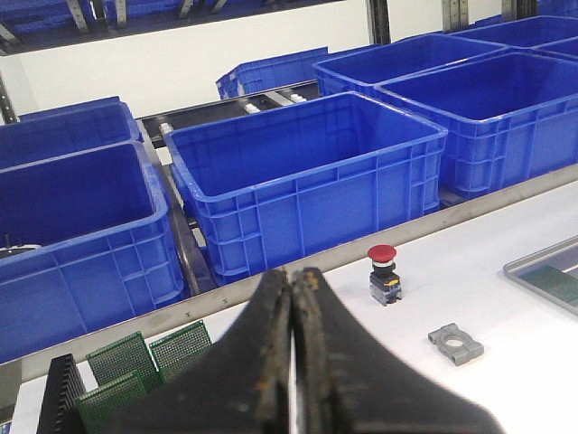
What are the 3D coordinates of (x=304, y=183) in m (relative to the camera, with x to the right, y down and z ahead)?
(0.022, -0.021, 0.639)

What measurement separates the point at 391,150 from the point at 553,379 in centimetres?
35.6

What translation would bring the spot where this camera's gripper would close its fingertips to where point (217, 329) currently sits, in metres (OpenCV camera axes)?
(-0.100, 0.148, 0.502)

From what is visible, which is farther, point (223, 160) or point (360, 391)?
point (223, 160)

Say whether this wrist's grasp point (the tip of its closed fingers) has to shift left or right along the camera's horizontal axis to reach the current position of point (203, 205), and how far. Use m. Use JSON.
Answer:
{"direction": "left", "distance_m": 0.116}

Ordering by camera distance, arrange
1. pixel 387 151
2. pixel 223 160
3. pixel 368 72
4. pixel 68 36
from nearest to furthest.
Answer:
pixel 387 151 < pixel 223 160 < pixel 368 72 < pixel 68 36

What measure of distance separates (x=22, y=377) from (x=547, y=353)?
2.084 ft

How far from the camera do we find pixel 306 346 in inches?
3.51

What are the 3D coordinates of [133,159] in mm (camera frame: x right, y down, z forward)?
(-283, -71, 810)

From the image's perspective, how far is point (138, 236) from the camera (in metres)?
0.567

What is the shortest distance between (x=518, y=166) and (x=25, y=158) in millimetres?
1003

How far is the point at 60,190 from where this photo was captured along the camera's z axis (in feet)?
2.574

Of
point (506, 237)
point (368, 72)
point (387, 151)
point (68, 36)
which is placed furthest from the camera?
point (68, 36)

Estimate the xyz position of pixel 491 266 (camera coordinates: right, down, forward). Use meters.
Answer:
(0.298, 0.100, 0.663)

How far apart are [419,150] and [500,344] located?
30.7 centimetres

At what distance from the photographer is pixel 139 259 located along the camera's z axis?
579mm

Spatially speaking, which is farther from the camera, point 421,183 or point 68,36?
point 68,36

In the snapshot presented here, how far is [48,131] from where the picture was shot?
983 millimetres

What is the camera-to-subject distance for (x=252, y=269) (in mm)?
667

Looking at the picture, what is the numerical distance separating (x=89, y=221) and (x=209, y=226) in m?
0.321

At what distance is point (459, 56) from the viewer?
1212 mm

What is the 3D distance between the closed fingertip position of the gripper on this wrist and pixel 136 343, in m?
0.412

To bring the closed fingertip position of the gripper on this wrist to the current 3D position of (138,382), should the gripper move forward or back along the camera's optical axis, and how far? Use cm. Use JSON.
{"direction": "forward", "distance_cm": 30.7}

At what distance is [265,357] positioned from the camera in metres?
0.072

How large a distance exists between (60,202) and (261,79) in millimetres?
1095

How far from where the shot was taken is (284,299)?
9.5 centimetres

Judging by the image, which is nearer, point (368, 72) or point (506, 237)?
point (506, 237)
